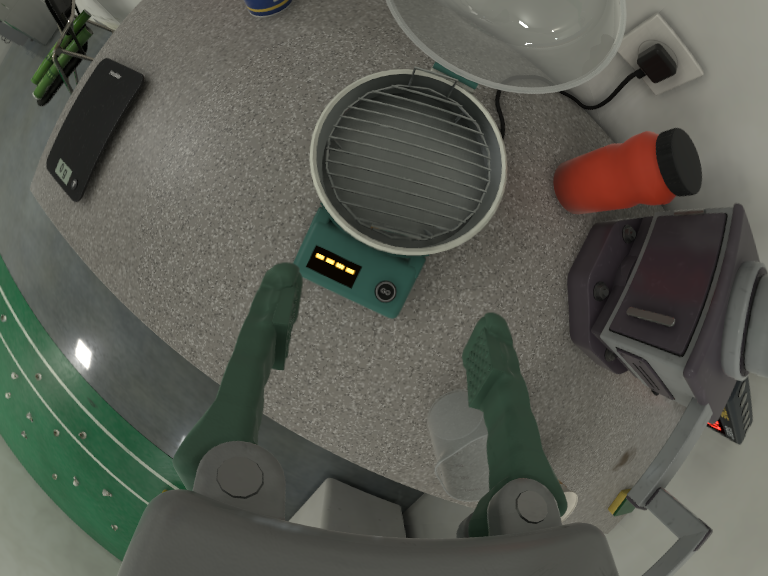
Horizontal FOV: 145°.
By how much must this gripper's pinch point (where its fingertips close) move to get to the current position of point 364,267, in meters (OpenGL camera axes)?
(-0.021, 0.033, -0.157)

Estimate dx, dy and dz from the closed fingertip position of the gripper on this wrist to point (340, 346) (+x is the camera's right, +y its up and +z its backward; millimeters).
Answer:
(-53, -55, -211)

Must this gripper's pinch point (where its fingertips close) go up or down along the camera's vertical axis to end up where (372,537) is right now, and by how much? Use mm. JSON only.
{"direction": "down", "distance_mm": 25}

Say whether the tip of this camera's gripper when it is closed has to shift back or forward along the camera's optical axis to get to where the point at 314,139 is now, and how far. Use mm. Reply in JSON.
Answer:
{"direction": "forward", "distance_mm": 113}

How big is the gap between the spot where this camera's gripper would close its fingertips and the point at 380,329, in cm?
21.5

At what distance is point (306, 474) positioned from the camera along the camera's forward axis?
1.351 m

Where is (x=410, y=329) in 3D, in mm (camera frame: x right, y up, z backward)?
(31, -48, -350)

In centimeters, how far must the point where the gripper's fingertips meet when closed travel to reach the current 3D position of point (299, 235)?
22.7

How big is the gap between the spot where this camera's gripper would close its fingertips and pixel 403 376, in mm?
242

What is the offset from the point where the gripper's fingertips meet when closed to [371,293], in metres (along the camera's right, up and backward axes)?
(-0.014, 0.008, -0.161)

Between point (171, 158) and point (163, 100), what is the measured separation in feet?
0.333

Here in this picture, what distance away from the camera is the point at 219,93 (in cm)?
29.5

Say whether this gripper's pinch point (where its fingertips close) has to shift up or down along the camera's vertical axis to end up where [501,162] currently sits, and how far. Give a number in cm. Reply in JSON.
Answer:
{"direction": "up", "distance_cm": 13.7}

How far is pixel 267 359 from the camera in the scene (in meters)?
0.086

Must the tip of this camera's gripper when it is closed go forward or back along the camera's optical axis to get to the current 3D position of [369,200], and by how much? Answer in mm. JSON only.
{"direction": "forward", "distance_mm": 166}

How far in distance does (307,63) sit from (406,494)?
182.6 cm

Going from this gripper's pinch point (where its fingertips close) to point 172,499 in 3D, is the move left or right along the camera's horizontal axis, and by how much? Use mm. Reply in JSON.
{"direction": "left", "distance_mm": 33}

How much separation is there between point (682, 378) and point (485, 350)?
260 mm

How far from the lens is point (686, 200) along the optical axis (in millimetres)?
300

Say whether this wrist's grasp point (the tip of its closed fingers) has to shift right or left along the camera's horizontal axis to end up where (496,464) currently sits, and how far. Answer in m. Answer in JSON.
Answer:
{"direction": "right", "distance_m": 0.033}
